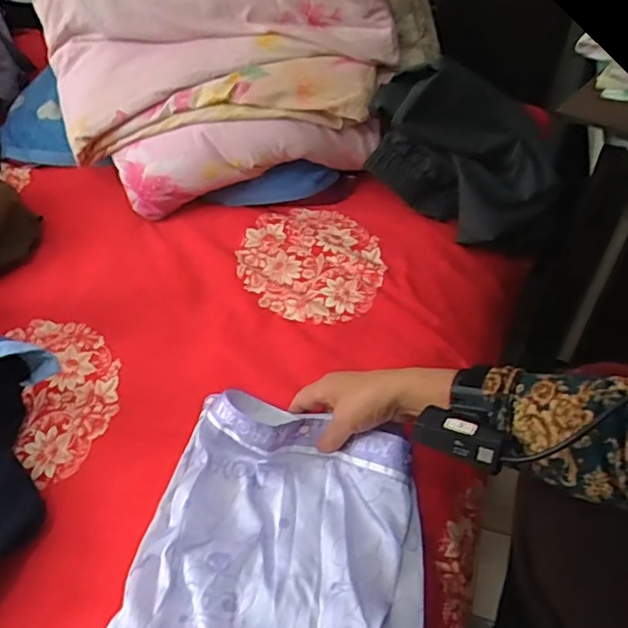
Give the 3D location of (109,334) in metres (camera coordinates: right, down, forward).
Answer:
(-0.247, 0.024, 0.731)

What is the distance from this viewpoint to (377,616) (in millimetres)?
487

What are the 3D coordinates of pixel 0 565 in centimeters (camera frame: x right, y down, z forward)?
(-28.2, 22.6, 54.4)

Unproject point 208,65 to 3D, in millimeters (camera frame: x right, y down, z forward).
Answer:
(-149, -351, 855)

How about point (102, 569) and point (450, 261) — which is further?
point (450, 261)

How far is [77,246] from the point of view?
0.81 metres

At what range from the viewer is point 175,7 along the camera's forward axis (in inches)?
33.46

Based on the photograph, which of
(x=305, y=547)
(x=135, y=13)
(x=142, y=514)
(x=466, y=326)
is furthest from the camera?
(x=135, y=13)

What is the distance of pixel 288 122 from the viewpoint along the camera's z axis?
2.697ft

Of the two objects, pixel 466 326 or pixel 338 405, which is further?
pixel 466 326

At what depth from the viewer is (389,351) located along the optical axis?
2.330 ft

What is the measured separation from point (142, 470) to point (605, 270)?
26.13 inches

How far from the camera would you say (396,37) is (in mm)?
866

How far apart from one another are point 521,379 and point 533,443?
0.05 m

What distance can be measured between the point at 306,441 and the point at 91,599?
0.24 meters

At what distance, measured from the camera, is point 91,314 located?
0.75 metres

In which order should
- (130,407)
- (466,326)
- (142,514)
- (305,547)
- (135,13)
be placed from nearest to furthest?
(305,547)
(142,514)
(130,407)
(466,326)
(135,13)

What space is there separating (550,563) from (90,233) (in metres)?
0.68

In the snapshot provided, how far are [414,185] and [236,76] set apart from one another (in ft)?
0.94

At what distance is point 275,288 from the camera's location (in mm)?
779

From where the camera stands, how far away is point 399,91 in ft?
2.67

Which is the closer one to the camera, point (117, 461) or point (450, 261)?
point (117, 461)

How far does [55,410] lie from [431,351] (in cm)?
43.0
